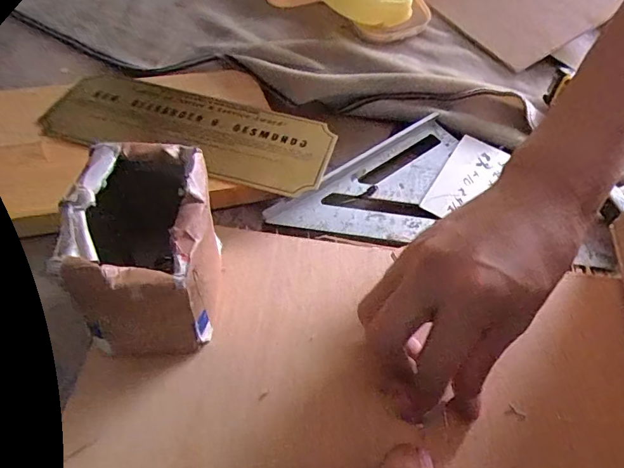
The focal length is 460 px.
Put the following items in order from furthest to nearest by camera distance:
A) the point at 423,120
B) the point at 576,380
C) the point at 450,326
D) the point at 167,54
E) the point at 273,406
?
1. the point at 167,54
2. the point at 423,120
3. the point at 576,380
4. the point at 273,406
5. the point at 450,326

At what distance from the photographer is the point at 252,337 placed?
0.281 metres

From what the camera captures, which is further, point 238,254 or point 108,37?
point 108,37

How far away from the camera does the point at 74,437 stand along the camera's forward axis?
240mm

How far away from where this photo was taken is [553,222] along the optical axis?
9.36 inches

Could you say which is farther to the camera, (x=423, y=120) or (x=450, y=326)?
(x=423, y=120)

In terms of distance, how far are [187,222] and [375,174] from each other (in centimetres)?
18.7

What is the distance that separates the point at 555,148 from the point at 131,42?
0.416 metres

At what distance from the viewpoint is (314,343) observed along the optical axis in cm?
28.2

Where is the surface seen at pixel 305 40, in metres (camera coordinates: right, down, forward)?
(-0.007, -0.201, 0.479)

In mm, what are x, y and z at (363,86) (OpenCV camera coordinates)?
(45, -129, 403)

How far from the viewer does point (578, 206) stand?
241 millimetres

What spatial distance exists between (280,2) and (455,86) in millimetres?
250

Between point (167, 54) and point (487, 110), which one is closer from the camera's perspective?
point (487, 110)

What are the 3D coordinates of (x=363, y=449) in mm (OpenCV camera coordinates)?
(27, 113, 243)

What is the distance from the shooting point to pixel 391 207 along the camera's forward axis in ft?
1.147

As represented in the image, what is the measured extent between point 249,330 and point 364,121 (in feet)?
0.737

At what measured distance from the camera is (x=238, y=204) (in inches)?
13.67

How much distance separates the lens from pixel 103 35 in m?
0.476

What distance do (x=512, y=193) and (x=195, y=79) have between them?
0.944ft

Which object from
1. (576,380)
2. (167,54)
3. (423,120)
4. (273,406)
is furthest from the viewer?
(167,54)

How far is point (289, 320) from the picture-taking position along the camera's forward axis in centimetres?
29.0

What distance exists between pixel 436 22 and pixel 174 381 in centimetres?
45.3
